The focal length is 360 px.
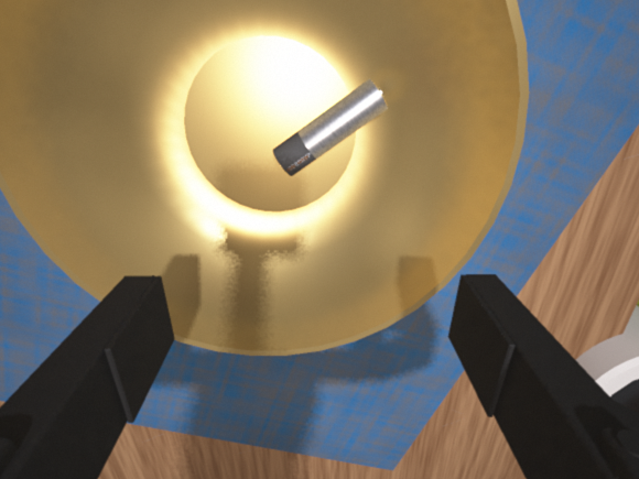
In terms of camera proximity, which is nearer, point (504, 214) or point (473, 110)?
point (473, 110)

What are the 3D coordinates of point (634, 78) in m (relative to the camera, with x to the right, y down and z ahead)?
(0.142, -0.073, 0.163)

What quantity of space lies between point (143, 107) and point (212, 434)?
22.2cm

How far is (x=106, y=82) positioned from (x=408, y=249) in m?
0.141

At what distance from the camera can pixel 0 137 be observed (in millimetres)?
122

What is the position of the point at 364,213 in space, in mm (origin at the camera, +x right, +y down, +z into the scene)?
(22, -13, 177)

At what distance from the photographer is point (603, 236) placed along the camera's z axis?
201 mm

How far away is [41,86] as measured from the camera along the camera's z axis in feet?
0.419

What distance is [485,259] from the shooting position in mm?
204

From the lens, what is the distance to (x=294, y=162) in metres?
0.154

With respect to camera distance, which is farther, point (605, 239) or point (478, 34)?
point (605, 239)

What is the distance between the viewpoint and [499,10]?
4.35 inches

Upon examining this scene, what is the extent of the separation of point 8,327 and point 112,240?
11.8 cm

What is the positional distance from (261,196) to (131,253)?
0.063 meters

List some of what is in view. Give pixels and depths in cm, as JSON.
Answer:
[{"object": "bowl", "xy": [195, 118], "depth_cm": 16.0}, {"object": "battery", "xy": [331, 128], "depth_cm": 14.8}]

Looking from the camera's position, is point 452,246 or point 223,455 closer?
point 452,246

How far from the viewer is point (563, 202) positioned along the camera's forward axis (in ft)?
0.622

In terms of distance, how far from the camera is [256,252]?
0.184 meters
